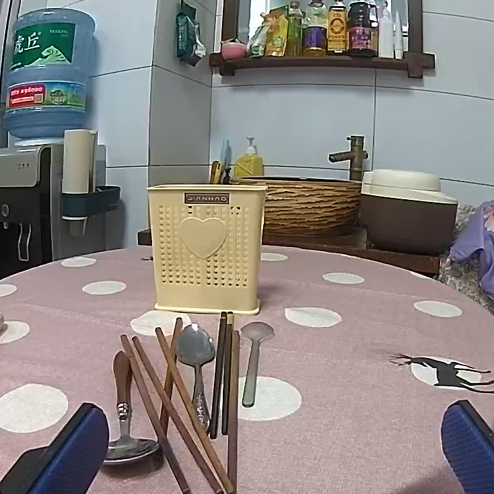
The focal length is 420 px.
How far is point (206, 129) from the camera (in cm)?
141.6
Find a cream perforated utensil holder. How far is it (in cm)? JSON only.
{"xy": [206, 227], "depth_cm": 47.9}
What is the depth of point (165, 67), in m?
1.092
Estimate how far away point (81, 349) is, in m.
0.392
